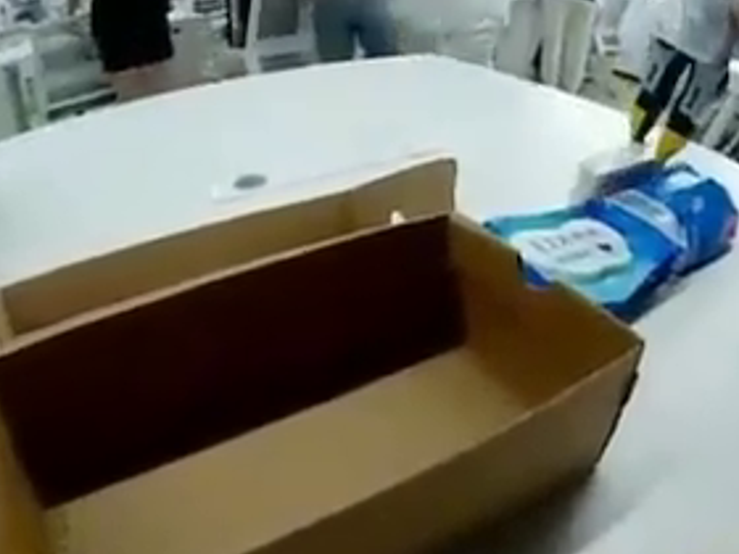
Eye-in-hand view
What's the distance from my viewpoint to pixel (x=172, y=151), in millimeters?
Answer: about 729mm
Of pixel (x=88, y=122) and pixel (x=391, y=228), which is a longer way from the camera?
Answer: pixel (x=88, y=122)
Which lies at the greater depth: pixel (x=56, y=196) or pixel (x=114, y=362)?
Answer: pixel (x=56, y=196)
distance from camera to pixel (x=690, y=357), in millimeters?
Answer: about 359mm
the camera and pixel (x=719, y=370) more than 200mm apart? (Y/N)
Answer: Y
